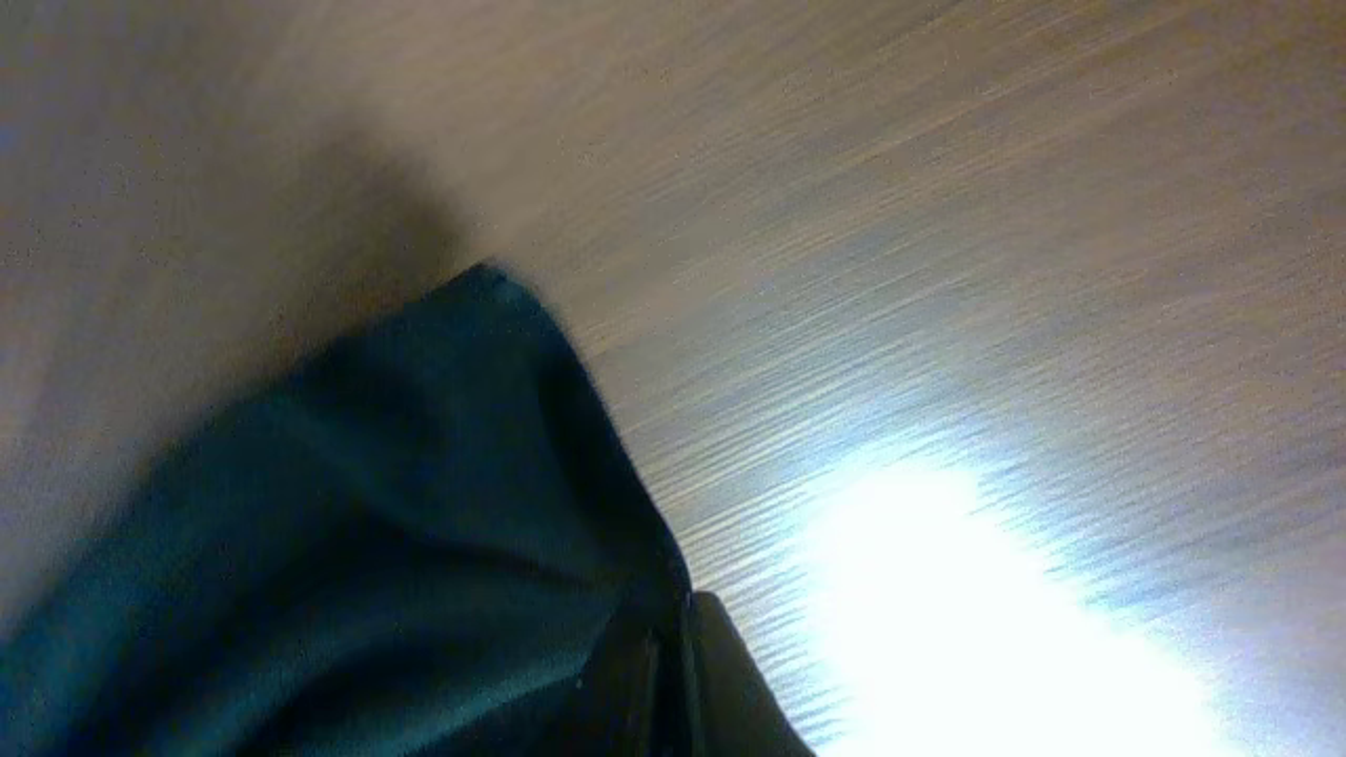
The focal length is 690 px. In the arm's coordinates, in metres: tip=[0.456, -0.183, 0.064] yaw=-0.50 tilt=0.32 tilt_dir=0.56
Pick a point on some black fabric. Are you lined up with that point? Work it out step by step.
Black fabric: at (385, 581)
Where the gripper would land: (621, 477)
Offset right in the picture ≈ -0.056 m
Offset up in the picture ≈ -0.024 m
Picture right, in the arm's axes = (cos(yaw), sin(yaw)) = (cos(-0.50), sin(-0.50)) = (0.878, -0.479)
Picture up, in the arm's axes = (-sin(yaw), cos(yaw)) = (0.479, 0.878)
Move = offset right · picture right + offset up · picture up = -0.056 · (0.878, -0.479) + (-0.024) · (0.479, 0.878) = (-0.061, 0.006) m
New position = tip + move = (0.456, -0.183) + (-0.061, 0.006) = (0.395, -0.177) m
Distance to move = √((-0.061)² + 0.006²) = 0.061 m
Lined up (within 0.02 m)? 0.061 ≥ 0.02, so no
